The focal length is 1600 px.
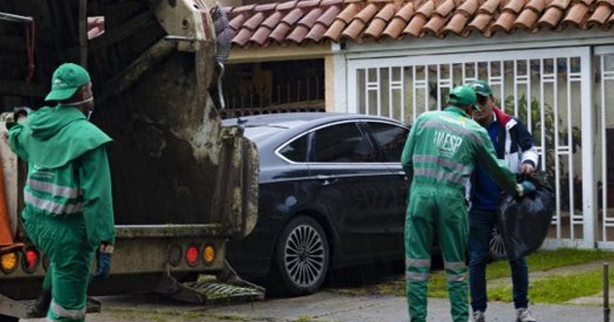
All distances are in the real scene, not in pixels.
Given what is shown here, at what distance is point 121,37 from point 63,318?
284 centimetres

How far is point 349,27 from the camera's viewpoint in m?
16.4

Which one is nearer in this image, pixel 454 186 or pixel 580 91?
pixel 454 186

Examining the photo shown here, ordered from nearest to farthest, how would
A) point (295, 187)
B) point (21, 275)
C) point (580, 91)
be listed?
point (21, 275), point (295, 187), point (580, 91)

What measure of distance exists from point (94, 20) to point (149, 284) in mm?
1909

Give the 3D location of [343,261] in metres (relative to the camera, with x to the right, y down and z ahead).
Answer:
(0.29, 0.80, 12.78)

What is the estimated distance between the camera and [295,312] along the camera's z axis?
11.4 metres

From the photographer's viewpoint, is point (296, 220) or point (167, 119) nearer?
point (167, 119)

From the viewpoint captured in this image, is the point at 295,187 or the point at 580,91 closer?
the point at 295,187

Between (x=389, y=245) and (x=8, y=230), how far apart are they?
5.68m

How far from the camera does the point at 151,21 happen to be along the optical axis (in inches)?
385

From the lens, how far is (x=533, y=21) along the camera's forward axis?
49.5 ft

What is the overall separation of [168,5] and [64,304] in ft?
9.05

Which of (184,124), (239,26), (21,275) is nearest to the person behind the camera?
(21,275)

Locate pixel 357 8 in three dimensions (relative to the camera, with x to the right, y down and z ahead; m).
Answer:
(0.53, -1.60, 16.80)

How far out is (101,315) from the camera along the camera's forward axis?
11544 millimetres

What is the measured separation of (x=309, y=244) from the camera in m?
12.5

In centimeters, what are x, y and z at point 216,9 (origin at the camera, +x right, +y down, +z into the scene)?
(-56, -94, 988)

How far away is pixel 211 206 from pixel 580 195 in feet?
21.1

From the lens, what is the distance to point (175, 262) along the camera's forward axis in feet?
30.0

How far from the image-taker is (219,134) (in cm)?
966

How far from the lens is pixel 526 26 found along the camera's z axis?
15.0m

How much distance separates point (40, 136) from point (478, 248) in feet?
12.3
